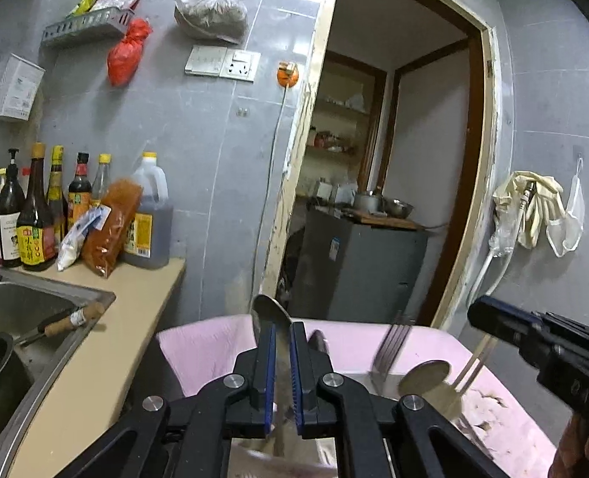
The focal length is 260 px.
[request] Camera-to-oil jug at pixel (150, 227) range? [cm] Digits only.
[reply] 48.0
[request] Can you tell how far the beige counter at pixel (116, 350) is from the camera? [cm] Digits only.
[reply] 25.3
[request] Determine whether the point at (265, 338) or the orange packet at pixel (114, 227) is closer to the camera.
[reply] point at (265, 338)
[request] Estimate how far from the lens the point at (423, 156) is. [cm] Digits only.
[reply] 137.8
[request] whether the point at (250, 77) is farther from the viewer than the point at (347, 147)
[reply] no
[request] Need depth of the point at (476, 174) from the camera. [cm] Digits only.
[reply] 80.3
